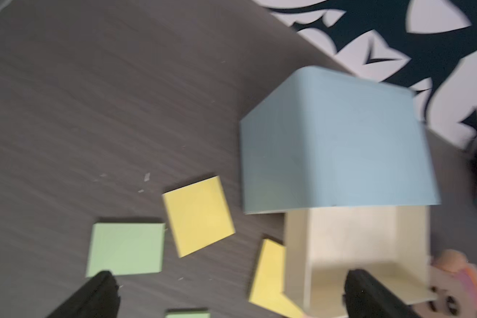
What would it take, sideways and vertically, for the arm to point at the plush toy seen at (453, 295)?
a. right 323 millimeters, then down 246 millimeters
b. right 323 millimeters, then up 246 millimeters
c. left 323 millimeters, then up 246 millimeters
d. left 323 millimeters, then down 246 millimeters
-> a
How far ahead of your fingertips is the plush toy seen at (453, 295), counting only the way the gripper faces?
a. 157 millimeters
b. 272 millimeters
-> a
